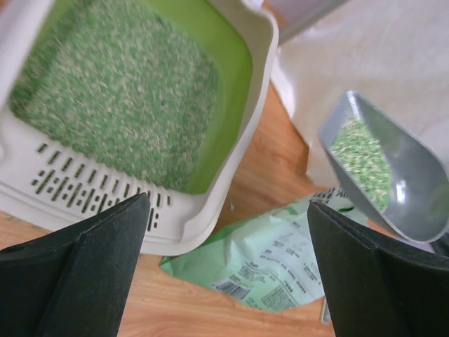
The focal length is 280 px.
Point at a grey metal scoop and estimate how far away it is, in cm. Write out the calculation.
Pixel: (415, 214)
Edges: (358, 209), (414, 137)
Size in pixels = √((414 - 358)² + (209 - 137)²) = 91 px
Physical size ≈ 7.6 cm
Distance from the camera = focal length × physical size / size in pixels = 280 × 7.6 / 91 = 23.4 cm
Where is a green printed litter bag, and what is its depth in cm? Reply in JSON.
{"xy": [259, 260], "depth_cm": 35.2}
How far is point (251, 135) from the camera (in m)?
0.340
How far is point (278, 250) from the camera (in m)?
0.372
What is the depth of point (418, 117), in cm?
42.9
